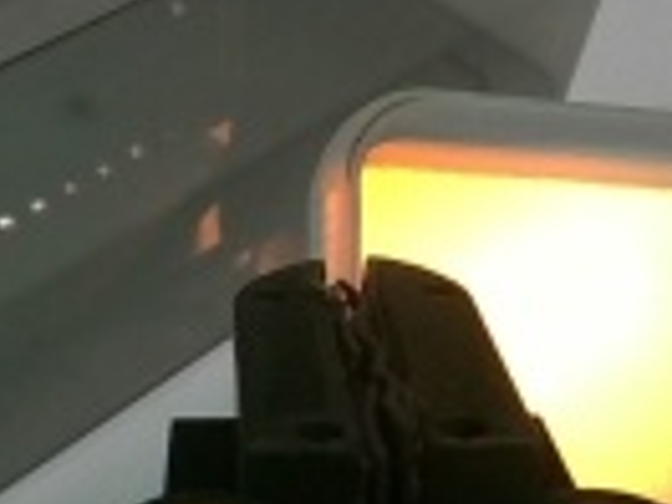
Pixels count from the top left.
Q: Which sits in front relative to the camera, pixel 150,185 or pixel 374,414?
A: Pixel 374,414
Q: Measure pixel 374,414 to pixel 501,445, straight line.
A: 1.2cm
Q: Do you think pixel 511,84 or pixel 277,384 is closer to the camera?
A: Pixel 277,384
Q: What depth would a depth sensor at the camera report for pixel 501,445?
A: 7.5cm
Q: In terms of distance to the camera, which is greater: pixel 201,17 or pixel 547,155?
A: Pixel 201,17
